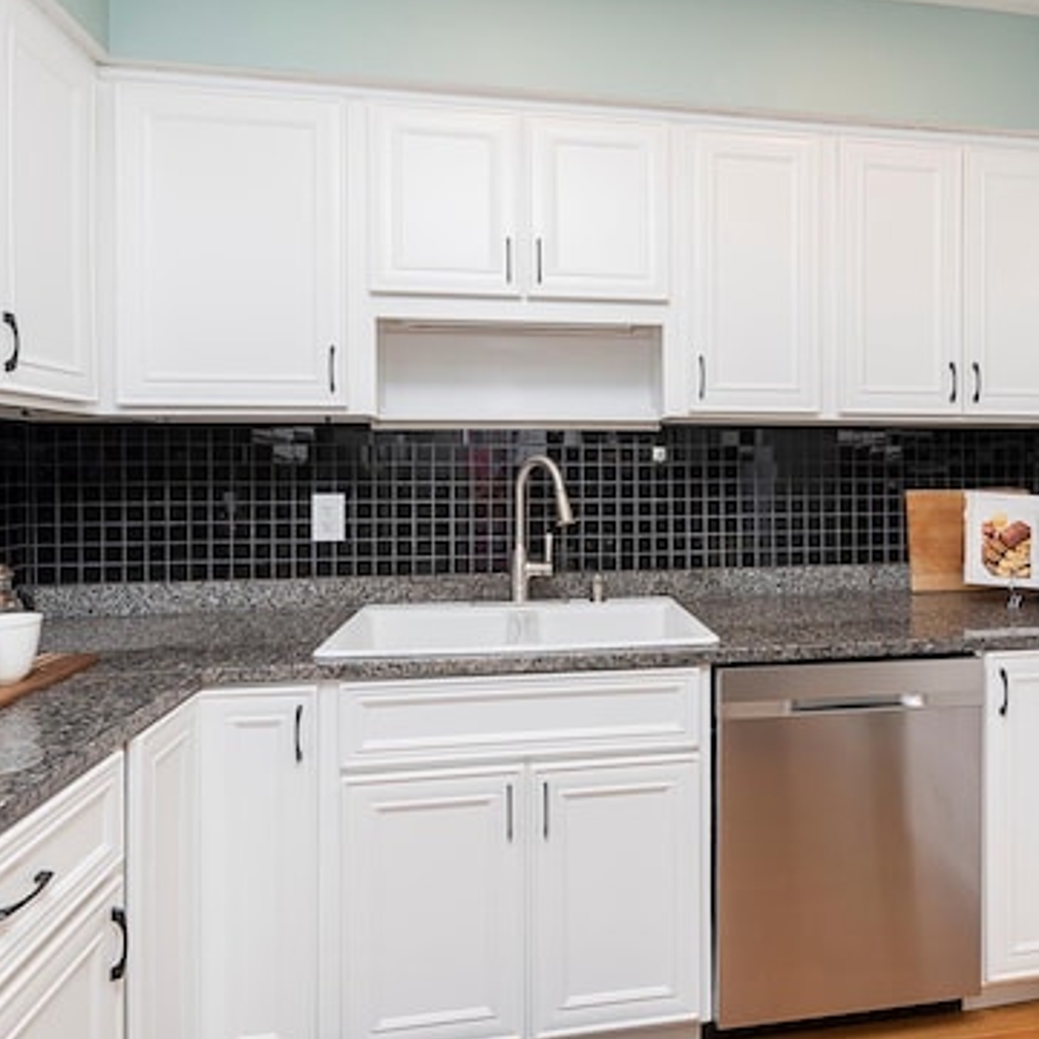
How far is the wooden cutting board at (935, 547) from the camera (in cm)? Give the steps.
Endpoints: (935, 489), (937, 593)
Physical size ≈ 31.2 cm
Size in pixels = √((937 − 935)² + (593 − 489)²) = 104 px
Focal length ≈ 870 px
Distance from the camera = focal length × physical size ÷ size in pixels = 870 × 31.2 ÷ 104 = 261.0 cm
